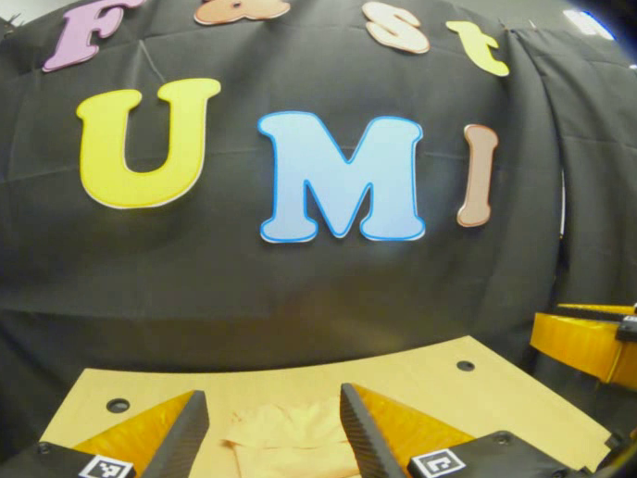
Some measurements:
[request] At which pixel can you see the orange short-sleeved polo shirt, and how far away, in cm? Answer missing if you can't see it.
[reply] missing
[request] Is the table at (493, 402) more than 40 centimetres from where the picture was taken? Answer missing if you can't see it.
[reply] Yes
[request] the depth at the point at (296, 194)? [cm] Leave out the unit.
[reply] 68.1
